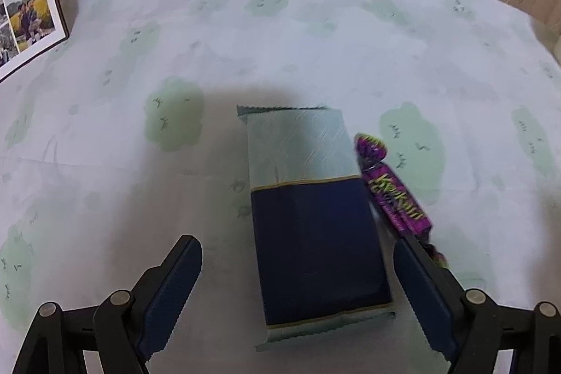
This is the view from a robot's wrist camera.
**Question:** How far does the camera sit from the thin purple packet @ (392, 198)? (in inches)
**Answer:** Approximately 5.1 inches.

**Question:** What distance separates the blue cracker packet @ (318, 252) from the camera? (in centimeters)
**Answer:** Maybe 11.0 centimeters.

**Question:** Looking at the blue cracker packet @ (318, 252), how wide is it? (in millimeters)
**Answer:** Something like 51 millimeters.

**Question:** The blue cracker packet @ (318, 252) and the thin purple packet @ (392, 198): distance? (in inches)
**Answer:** Roughly 1.8 inches in a straight line.

